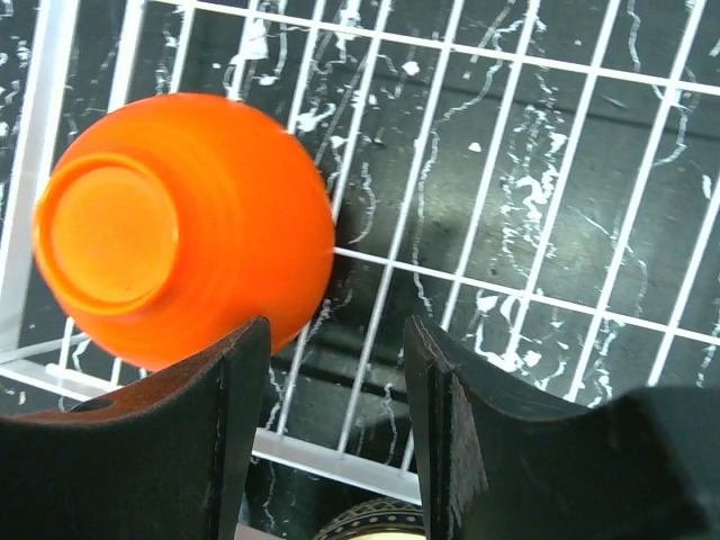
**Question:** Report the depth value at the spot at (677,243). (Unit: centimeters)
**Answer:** That's 19.6 centimeters.

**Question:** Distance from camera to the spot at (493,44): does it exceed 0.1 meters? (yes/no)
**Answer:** yes

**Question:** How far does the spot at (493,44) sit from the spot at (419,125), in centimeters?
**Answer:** Looks like 4.9 centimeters.

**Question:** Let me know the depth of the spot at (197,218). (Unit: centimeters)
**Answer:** Around 13.0 centimeters.

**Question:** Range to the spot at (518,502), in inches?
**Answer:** About 2.4 inches.

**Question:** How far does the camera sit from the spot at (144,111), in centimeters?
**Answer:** I'd say 14.4 centimeters.

